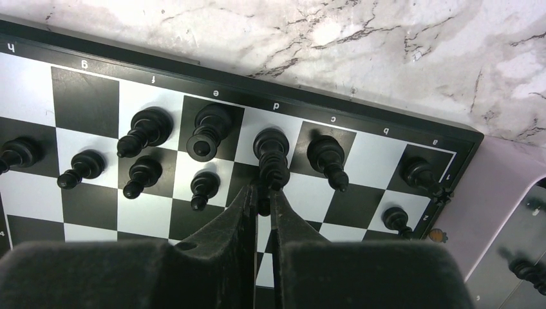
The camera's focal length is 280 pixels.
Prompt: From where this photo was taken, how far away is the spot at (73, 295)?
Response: 31 mm

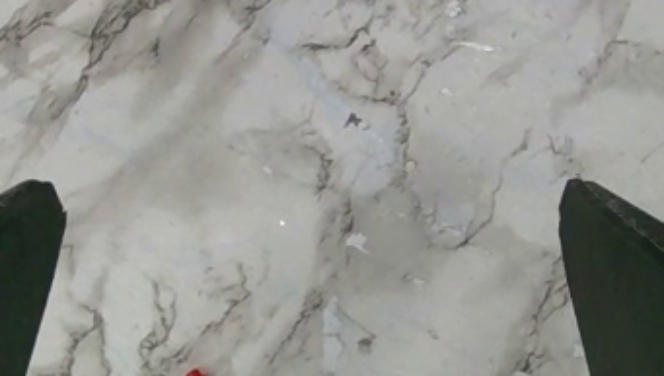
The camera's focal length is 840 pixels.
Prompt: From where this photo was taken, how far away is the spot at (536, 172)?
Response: 326 mm

